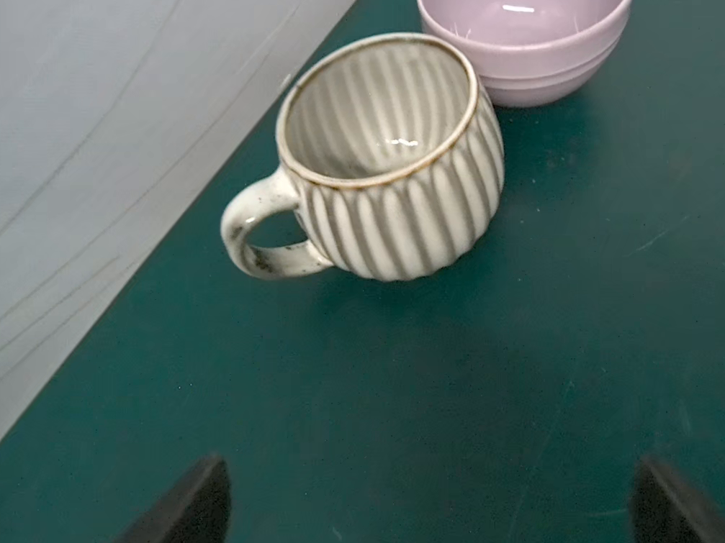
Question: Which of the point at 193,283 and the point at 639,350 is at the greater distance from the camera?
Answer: point at 193,283

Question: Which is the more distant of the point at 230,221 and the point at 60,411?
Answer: point at 60,411

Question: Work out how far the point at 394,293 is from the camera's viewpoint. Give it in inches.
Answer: 9.3

